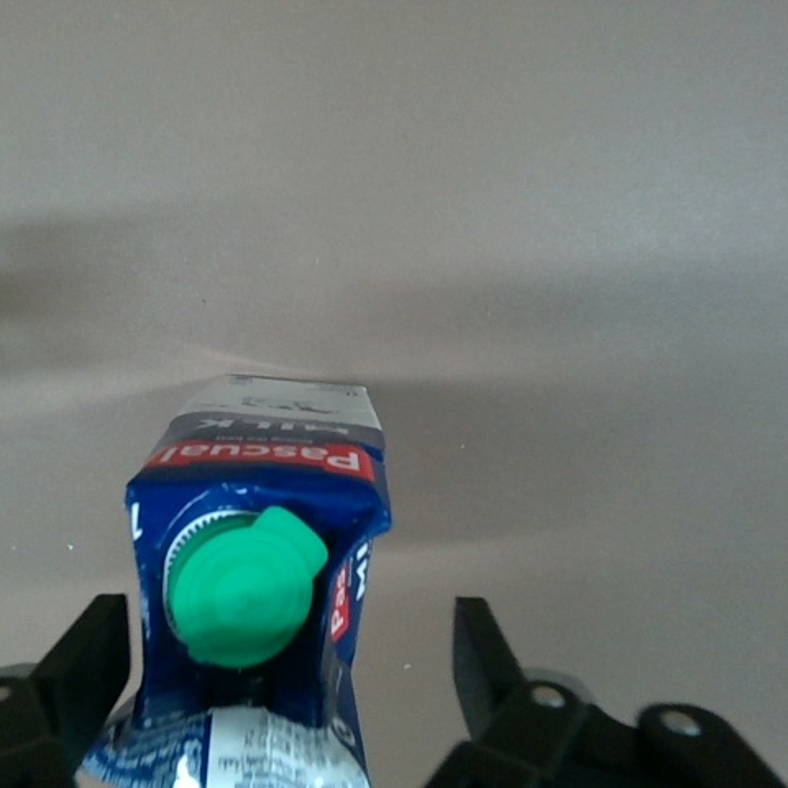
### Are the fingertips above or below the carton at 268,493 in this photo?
below

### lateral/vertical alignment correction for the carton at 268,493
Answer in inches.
left: 0.1 inches; up: 1.8 inches

